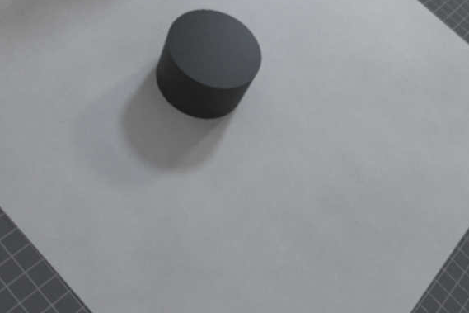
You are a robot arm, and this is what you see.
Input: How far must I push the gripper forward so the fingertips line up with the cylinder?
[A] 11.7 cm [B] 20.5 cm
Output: B
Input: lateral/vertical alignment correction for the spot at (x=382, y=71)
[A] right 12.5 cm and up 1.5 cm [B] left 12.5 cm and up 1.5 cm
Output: A
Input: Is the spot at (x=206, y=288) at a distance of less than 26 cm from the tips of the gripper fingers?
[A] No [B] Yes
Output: B
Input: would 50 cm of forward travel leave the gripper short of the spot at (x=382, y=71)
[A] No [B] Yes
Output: A
